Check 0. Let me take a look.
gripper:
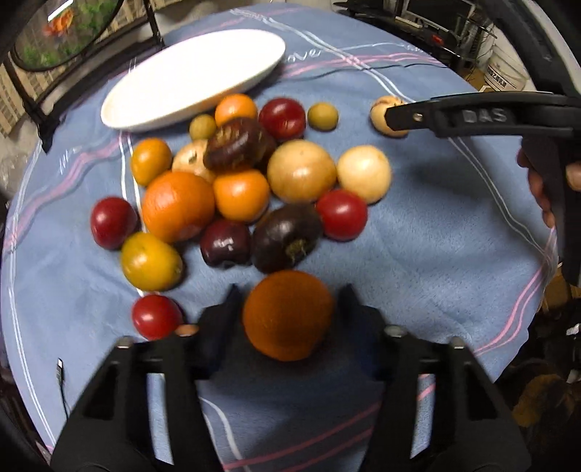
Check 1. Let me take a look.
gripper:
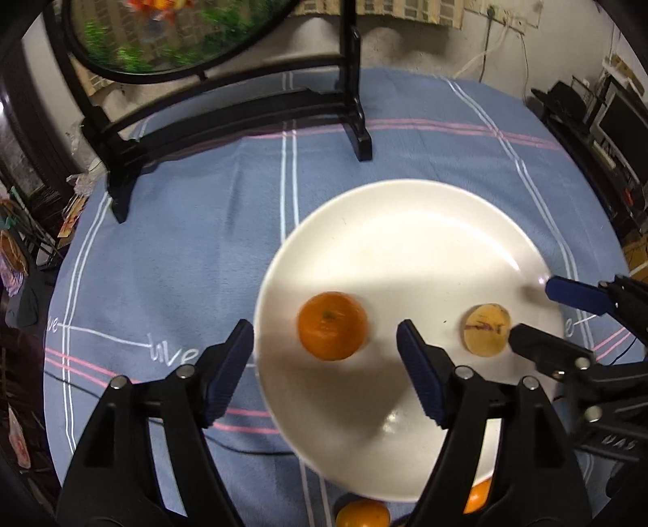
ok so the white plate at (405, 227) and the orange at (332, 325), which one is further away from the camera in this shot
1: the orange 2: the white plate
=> 2
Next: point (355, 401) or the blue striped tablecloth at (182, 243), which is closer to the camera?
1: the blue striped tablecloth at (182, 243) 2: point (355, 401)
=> 2
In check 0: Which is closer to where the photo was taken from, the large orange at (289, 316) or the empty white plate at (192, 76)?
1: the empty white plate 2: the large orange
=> 2
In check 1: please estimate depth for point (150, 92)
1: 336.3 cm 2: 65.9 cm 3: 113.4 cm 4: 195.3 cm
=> 2
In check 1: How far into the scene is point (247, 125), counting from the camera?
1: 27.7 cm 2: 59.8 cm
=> 1
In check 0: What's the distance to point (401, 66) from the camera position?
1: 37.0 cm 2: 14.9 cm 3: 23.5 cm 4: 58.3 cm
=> 3
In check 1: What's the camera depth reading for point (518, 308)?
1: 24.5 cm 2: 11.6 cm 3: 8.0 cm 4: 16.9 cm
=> 4
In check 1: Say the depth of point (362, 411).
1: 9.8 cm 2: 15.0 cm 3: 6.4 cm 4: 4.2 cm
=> 2
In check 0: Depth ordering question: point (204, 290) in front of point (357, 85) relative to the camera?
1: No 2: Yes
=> 2
